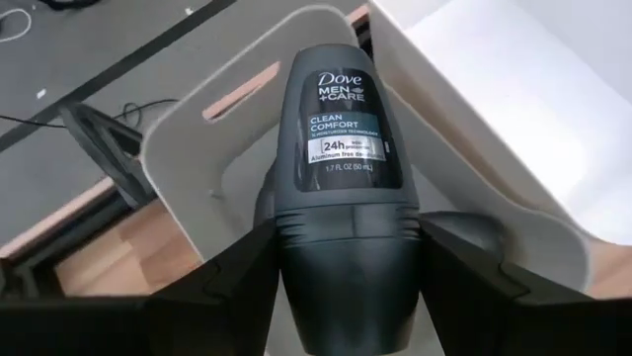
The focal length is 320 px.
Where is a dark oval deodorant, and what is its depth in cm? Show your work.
Location: (346, 197)
Endpoints: (274, 202), (415, 198)
Size in the image = sqrt((415 - 274)**2 + (202 - 198)**2) = 141 px
Physical size ~ 4.2 cm
Depth = focal length * physical size / size in the image = 320 * 4.2 / 141 = 9.5 cm
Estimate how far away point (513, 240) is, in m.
0.179
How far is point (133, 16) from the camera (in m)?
1.329
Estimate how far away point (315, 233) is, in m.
0.088
